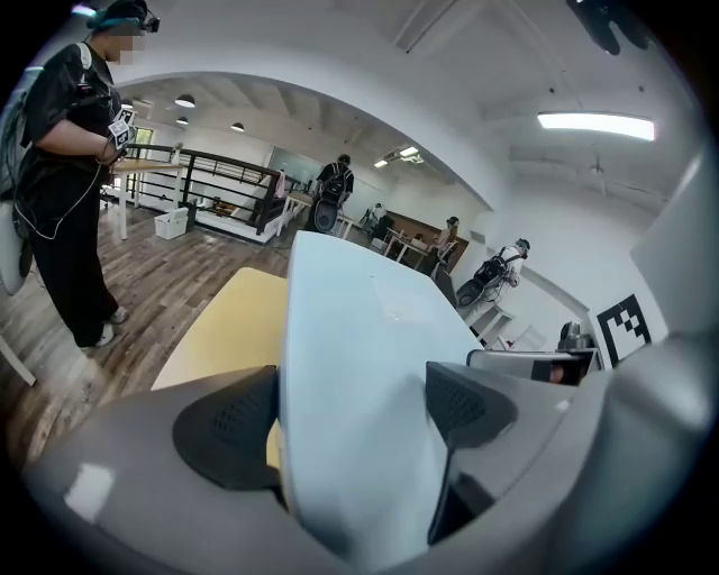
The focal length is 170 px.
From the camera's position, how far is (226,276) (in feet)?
4.568

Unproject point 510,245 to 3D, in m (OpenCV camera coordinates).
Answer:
(2.809, -0.752, 2.452)

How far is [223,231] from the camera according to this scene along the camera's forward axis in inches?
78.27

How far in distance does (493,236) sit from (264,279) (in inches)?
152.66

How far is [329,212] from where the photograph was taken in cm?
234.9

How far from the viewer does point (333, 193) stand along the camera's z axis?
224.8 cm

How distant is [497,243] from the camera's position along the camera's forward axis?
2.696 meters

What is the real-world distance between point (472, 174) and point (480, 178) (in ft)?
0.684

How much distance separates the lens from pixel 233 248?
1.820 meters

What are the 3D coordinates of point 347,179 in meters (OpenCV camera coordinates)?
(-0.149, -1.594, 2.273)

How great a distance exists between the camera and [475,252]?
312.8 centimetres

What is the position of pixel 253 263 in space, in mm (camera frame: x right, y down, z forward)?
(-1210, -265, 1779)

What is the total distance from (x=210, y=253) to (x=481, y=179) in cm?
426.6

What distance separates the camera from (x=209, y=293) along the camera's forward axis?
1131mm

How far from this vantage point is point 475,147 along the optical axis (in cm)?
206.2
